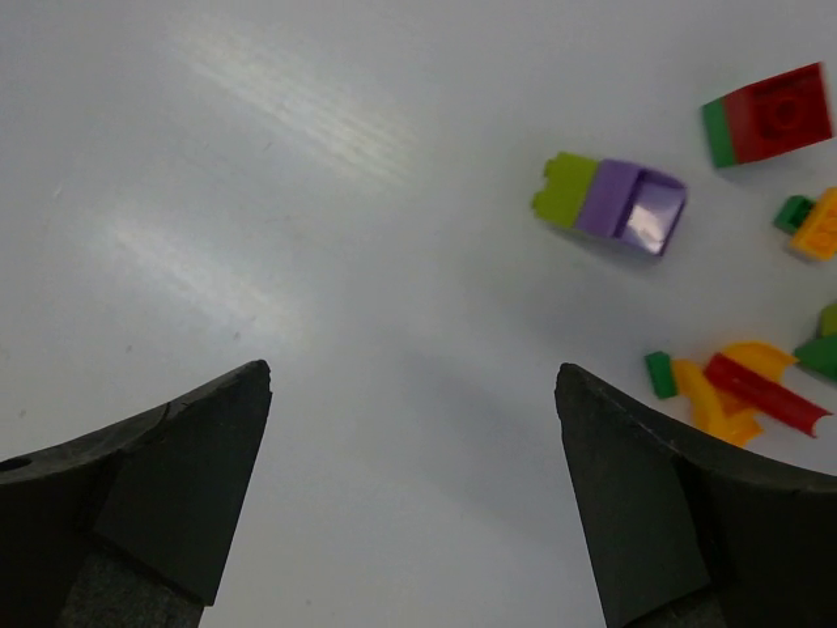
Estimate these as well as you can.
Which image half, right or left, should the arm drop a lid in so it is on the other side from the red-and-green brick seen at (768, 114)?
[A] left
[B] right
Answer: A
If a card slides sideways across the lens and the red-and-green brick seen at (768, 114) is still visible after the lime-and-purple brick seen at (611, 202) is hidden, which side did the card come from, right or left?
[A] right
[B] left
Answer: B
